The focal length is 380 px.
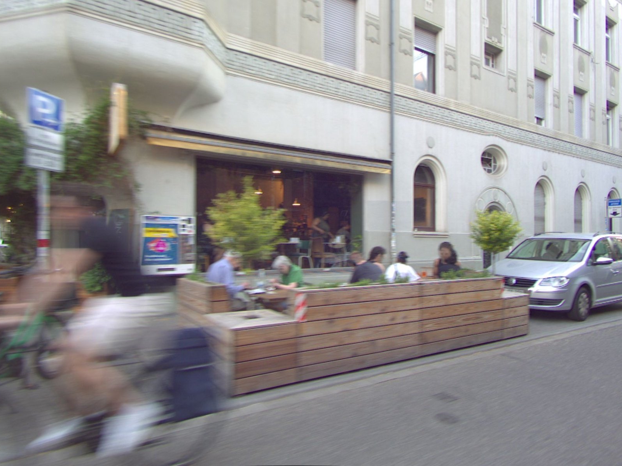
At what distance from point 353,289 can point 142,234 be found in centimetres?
260

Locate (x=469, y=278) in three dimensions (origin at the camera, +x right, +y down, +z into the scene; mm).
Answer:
(2189, 607, 5398)

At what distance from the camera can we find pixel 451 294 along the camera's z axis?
5.19 metres

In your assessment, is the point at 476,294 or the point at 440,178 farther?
the point at 440,178

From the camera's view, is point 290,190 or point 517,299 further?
point 290,190

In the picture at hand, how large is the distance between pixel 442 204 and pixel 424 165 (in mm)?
1241

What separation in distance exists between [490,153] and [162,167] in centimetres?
1111

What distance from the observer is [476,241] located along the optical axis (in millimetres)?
6239

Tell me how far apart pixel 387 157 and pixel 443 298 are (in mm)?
5572

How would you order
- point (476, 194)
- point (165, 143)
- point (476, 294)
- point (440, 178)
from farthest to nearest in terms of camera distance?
point (476, 194) → point (440, 178) → point (165, 143) → point (476, 294)

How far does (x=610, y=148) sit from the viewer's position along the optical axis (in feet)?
58.1

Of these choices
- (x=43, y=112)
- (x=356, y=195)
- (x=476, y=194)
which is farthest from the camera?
(x=476, y=194)

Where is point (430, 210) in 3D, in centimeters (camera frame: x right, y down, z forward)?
(358, -64, 1161)

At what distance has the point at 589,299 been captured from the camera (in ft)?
25.4

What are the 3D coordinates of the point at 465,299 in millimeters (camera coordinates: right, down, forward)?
(2134, 886, 5375)

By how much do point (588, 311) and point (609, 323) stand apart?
3.34 ft

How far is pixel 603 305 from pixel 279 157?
24.7 ft

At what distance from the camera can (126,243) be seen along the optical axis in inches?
95.8

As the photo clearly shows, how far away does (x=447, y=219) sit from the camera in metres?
11.5

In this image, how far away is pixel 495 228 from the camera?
6.10 meters

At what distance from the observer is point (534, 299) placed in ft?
23.9

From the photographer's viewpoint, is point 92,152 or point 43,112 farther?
point 92,152

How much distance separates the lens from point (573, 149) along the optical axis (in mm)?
15883
